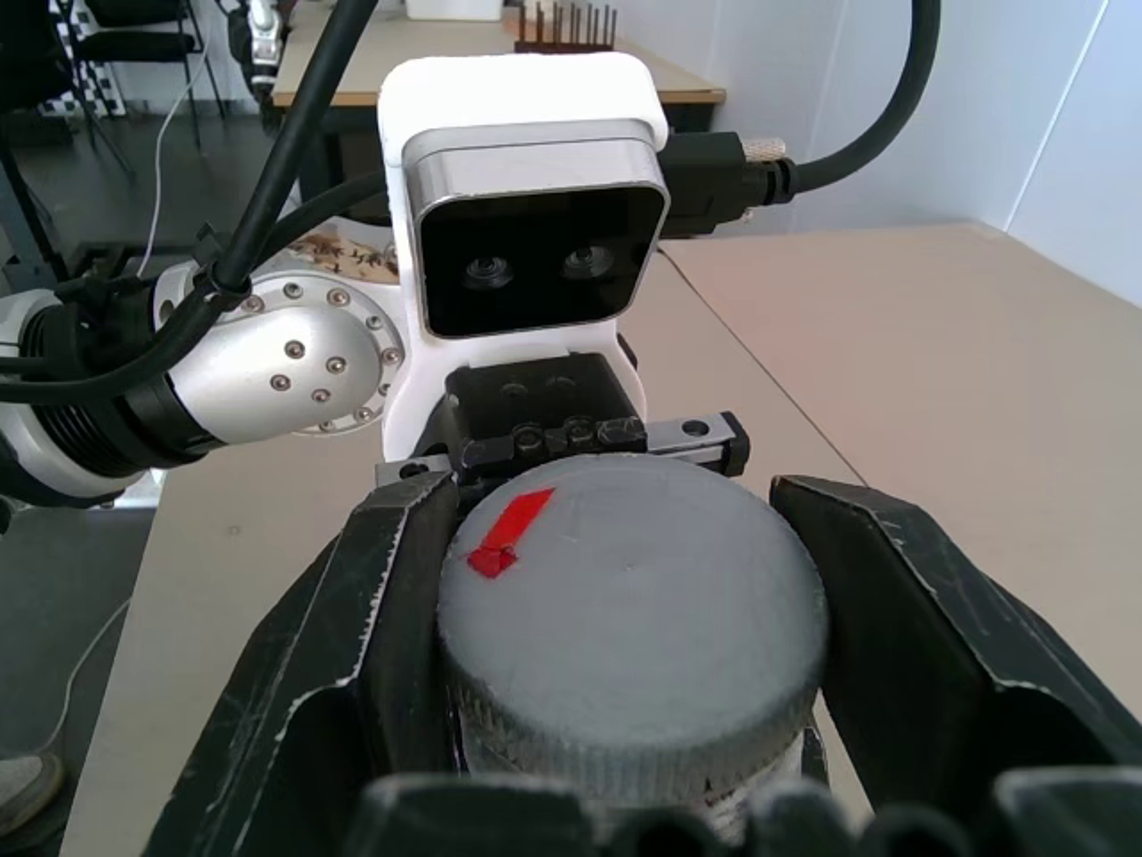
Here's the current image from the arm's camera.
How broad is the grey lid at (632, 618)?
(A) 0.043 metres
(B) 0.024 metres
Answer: A
